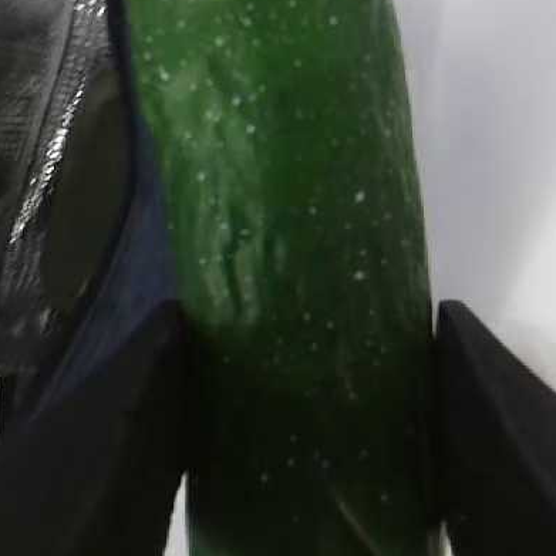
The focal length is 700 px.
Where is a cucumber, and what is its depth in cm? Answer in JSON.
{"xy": [273, 90], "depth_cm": 9.6}
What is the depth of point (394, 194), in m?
0.10
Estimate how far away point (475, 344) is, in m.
0.10
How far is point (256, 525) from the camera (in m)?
0.10
